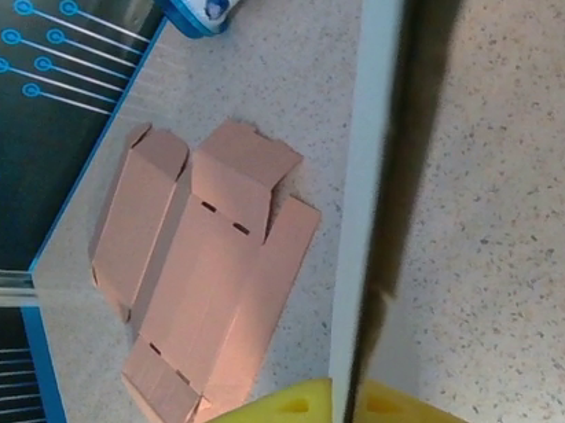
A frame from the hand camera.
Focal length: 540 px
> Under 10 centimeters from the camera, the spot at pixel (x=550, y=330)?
No.
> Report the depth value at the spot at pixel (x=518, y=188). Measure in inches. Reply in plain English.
The estimated depth of the spot at pixel (x=518, y=188) from the camera is 11.7 inches.
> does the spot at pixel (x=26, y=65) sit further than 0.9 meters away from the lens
No.
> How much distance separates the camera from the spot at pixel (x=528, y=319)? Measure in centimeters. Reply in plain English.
Along the camera's viewing axis, the spot at pixel (x=528, y=319) is 28.3 centimeters out.
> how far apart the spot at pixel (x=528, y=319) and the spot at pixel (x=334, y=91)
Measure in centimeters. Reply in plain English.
The 3D distance between the spot at pixel (x=528, y=319) and the spot at pixel (x=334, y=91) comes to 22.0 centimeters.
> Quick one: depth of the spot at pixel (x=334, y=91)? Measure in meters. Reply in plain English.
The depth of the spot at pixel (x=334, y=91) is 0.411 meters.
